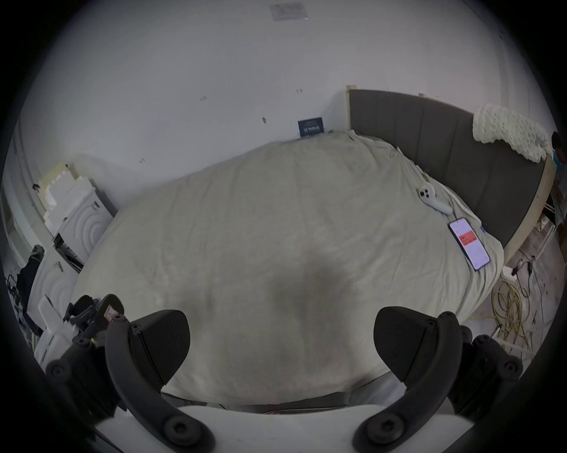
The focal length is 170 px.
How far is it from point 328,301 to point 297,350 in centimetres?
11.3

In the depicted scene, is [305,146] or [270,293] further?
[305,146]

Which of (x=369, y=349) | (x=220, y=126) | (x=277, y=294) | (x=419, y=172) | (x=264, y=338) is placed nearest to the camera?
(x=369, y=349)

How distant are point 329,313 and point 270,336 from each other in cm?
12.2

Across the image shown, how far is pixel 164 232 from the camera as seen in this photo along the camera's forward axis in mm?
573

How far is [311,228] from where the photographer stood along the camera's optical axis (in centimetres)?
43.9

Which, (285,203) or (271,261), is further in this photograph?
(285,203)

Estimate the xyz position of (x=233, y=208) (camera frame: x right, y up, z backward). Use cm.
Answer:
(-17.8, 6.5, -57.5)

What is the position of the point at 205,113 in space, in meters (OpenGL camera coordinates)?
(-0.513, 0.741, -0.853)

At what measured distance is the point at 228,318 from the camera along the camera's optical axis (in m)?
0.31

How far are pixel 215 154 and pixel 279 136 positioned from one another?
18.52 inches

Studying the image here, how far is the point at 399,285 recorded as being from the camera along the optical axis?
0.932ft

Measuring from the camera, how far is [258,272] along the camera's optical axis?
0.38 meters

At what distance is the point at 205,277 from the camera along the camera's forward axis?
0.40 metres

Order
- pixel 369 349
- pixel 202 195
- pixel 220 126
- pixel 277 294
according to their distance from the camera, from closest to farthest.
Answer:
pixel 369 349 < pixel 277 294 < pixel 202 195 < pixel 220 126

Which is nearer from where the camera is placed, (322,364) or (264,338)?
(322,364)

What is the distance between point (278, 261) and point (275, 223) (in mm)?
126

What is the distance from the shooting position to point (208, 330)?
0.981 feet

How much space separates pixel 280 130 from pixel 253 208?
2.563 ft

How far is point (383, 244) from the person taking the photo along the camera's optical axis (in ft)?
1.17

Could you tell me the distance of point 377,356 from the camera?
21.2 centimetres

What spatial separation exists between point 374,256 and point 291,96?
1081 mm

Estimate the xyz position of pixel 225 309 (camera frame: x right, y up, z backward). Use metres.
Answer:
(-0.130, -0.184, -0.330)
